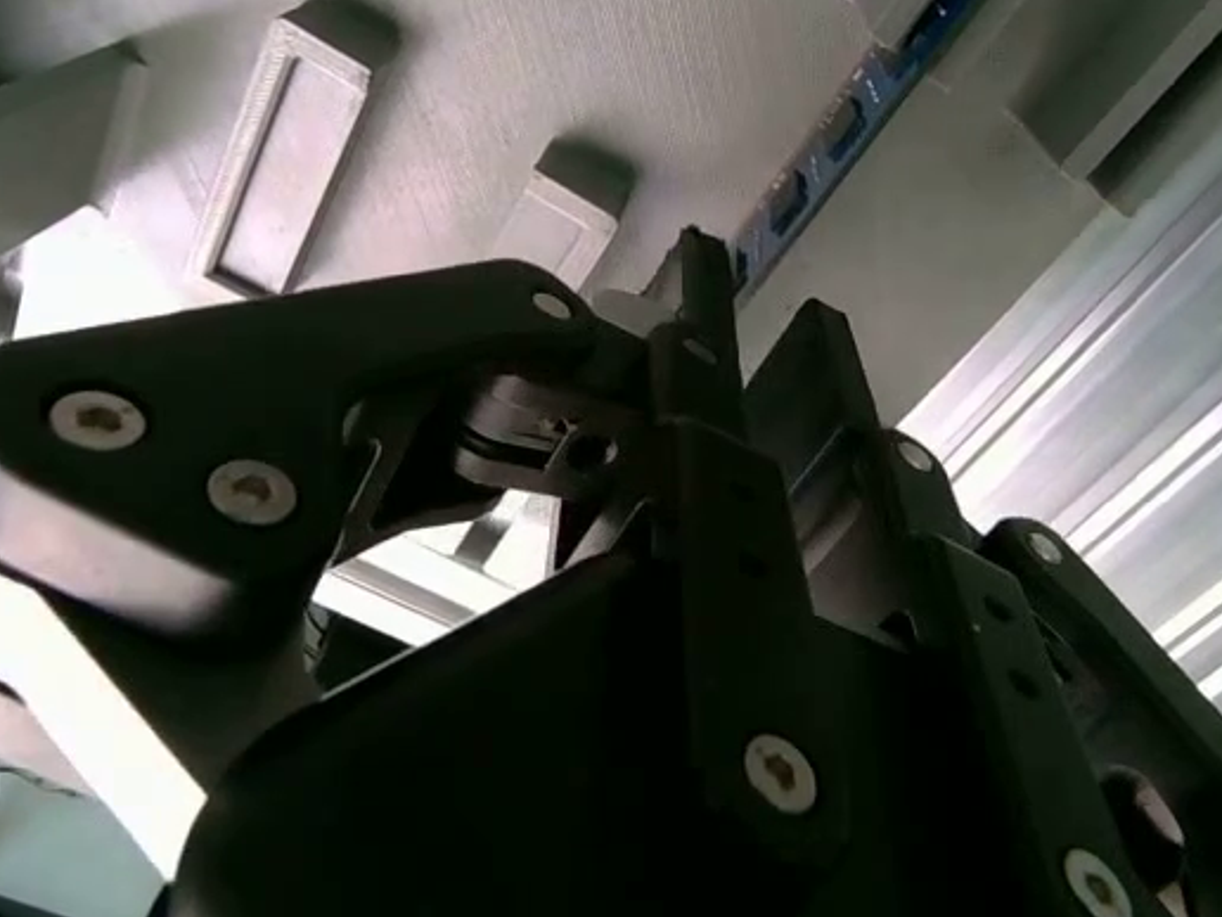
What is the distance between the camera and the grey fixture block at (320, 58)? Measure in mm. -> ~152 millimeters
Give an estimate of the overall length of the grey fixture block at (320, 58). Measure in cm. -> ~6 centimeters
